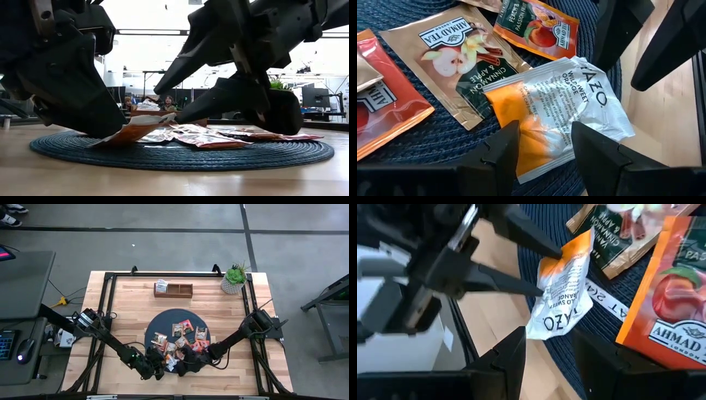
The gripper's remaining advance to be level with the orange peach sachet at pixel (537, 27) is 2.6 in.
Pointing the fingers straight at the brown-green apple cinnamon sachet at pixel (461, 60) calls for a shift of 2.2 in left and 1.6 in up.
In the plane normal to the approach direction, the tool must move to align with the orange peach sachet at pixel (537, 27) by 0.3 in left and 2.4 in up.
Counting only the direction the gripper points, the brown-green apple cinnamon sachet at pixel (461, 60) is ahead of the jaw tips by 0.8 in.
